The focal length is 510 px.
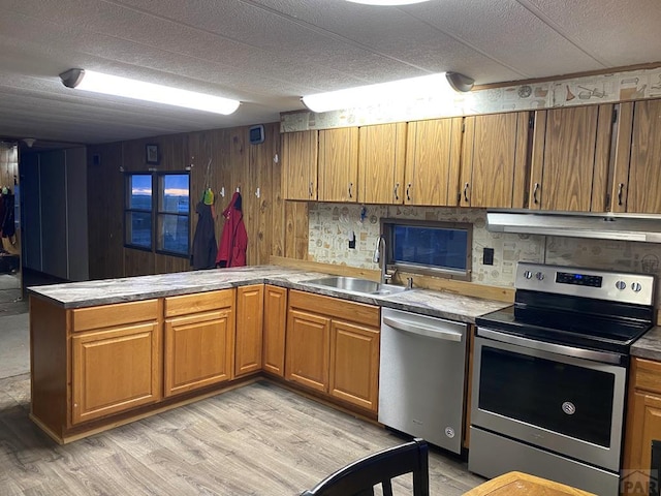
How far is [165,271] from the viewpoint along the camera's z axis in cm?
614

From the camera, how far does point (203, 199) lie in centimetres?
544

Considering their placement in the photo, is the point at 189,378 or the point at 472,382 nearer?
the point at 472,382

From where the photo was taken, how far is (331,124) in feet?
13.0

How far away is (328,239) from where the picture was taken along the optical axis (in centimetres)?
433

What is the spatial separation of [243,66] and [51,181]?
22.8ft

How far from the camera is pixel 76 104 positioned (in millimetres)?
4133

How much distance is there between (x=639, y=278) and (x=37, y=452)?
344cm

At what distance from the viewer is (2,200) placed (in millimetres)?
6730

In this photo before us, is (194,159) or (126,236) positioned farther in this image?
(126,236)

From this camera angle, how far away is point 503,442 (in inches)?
106

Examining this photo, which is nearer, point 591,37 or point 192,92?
point 591,37

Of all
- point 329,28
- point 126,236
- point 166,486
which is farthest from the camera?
point 126,236

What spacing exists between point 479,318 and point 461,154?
1.05 m

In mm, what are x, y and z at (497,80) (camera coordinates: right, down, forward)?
(981, -987, 3010)

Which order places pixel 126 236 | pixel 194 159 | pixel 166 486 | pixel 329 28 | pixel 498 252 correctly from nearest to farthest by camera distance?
1. pixel 329 28
2. pixel 166 486
3. pixel 498 252
4. pixel 194 159
5. pixel 126 236

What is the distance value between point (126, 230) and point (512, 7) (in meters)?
6.06

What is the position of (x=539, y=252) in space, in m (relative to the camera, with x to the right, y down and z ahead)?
(1.28, 0.03, 3.12)

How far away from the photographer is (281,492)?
8.52 feet

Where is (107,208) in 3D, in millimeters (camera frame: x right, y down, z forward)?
(-3117, -557, 7168)

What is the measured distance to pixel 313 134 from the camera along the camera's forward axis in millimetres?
4039

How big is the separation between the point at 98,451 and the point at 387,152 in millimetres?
2592

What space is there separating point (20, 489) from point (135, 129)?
3984 millimetres
